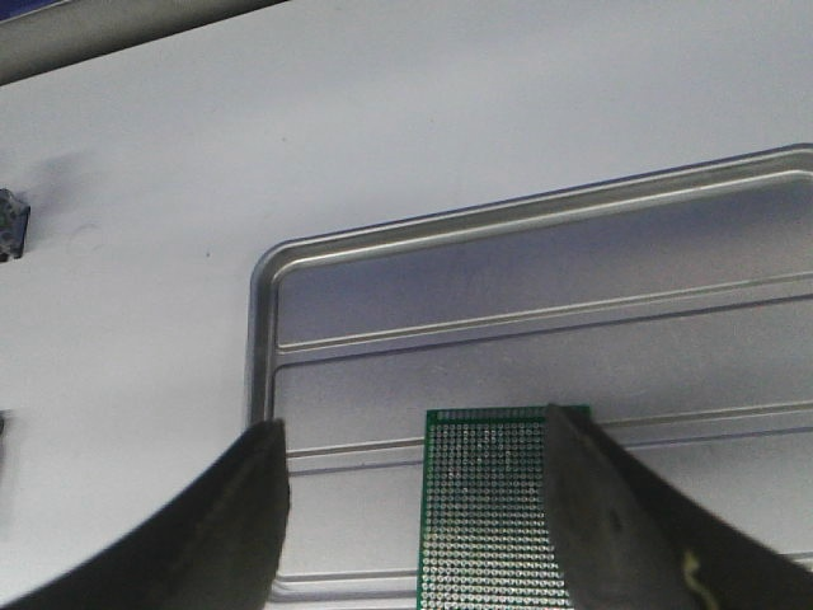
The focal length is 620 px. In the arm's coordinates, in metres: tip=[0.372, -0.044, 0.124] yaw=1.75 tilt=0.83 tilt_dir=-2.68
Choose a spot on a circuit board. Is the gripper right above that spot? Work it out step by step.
Circuit board: at (493, 510)
Spot straight below the gripper: (508, 511)
Gap right in the picture: about -0.005 m
Gap up in the picture: about 0.001 m
Picture right, in the arm's axes = (cos(yaw), sin(yaw)) = (cos(1.75), sin(1.75)) = (-0.178, 0.984)
Picture up, in the arm's axes = (-sin(yaw), cos(yaw)) = (-0.984, -0.178)
Move = gap right * picture right + gap up * picture up = -0.005 * (-0.178, 0.984) + 0.001 * (-0.984, -0.178) = (0.000, -0.005) m
Target = tip + move = (0.372, -0.044) + (0.000, -0.005) = (0.372, -0.049) m
Length of the move = sqrt(0.000^2 + (-0.005)^2) = 0.005 m
Lined up (within 0.02 m)? 0.005 < 0.02, so yes
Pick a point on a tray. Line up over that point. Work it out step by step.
Tray: at (381, 273)
Spot straight below the gripper: (508, 511)
Gap right in the picture: about -0.044 m
Gap up in the picture: about 0.096 m
Picture right, in the arm's axes = (cos(yaw), sin(yaw)) = (cos(1.75), sin(1.75)) = (-0.178, 0.984)
Picture up, in the arm's axes = (-sin(yaw), cos(yaw)) = (-0.984, -0.178)
Move = gap right * picture right + gap up * picture up = -0.044 * (-0.178, 0.984) + 0.096 * (-0.984, -0.178) = (-0.087, -0.060) m
Target = tip + move = (0.372, -0.044) + (-0.087, -0.060) = (0.285, -0.104) m
Length of the move = sqrt((-0.087)^2 + (-0.060)^2) = 0.106 m
Already lined up (within 0.02 m)? 0.106 >= 0.02, so no
